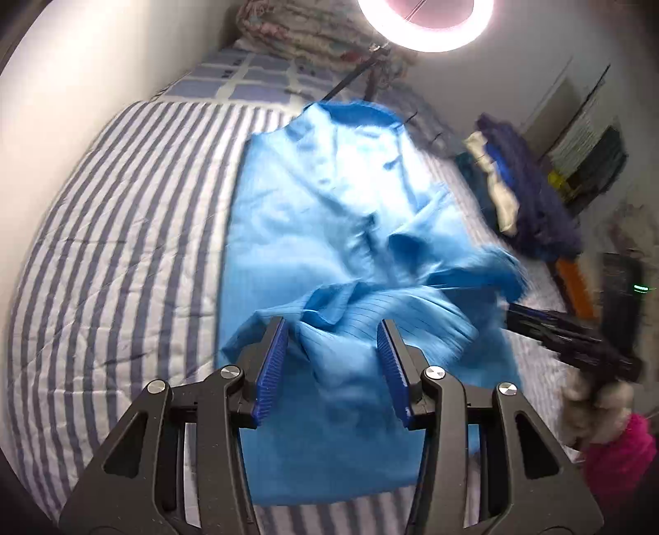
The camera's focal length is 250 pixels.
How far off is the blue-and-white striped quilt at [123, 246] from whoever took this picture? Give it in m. about 0.179m
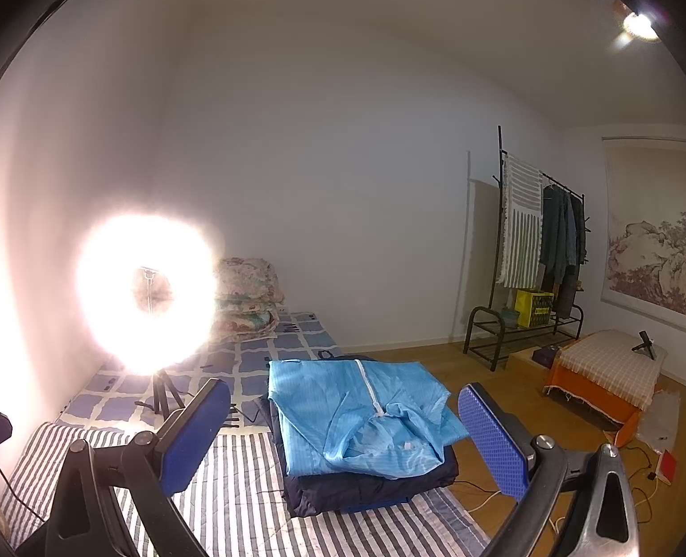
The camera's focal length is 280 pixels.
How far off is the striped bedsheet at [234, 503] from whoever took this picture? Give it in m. about 0.341m
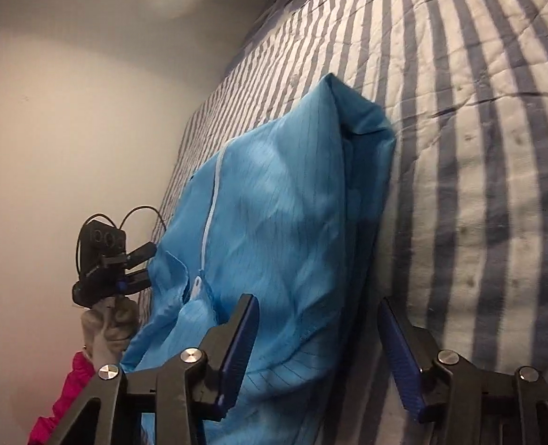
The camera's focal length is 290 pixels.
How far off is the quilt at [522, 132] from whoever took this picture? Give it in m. about 0.077m
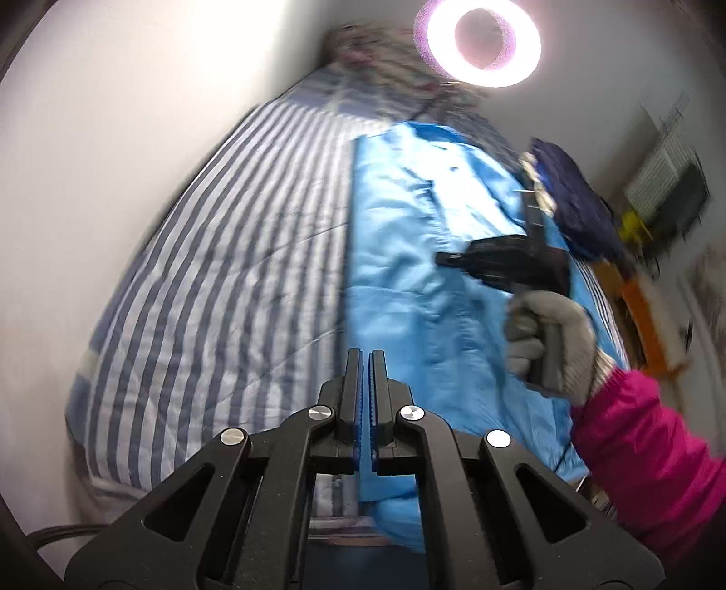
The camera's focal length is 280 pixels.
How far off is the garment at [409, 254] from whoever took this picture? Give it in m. about 0.370m
